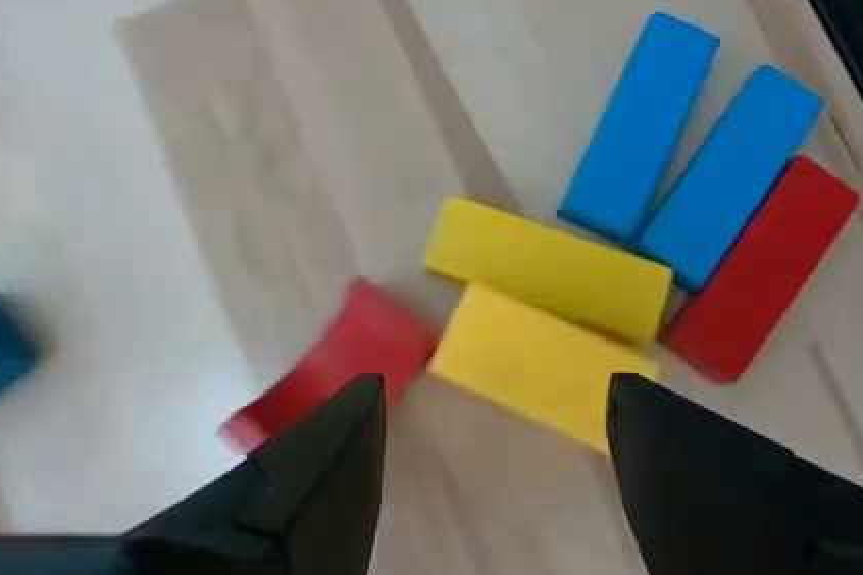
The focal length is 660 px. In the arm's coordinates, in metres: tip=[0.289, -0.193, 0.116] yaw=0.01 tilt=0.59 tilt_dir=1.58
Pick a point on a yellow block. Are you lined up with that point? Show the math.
Yellow block: at (533, 359)
Going straight down, the gripper lands at: (466, 428)
Error right in the picture ≈ 0.017 m
Error up in the picture ≈ 0.018 m
Picture right, in the arm's axes = (cos(yaw), sin(yaw)) = (cos(0.01), sin(0.01)) = (1.000, 0.010)
Picture up, in the arm's axes = (-sin(yaw), cos(yaw)) = (-0.010, 1.000)
Move = error right × picture right + error up × picture up = 0.017 × (1.000, 0.010) + 0.018 × (-0.010, 1.000) = (0.017, 0.018) m
Goal = tip + move = (0.289, -0.193) + (0.017, 0.018) = (0.306, -0.175) m
Distance to move = √(0.017² + 0.018²) = 0.025 m
Lined up (within 0.02 m)? 0.025 ≥ 0.02, so no
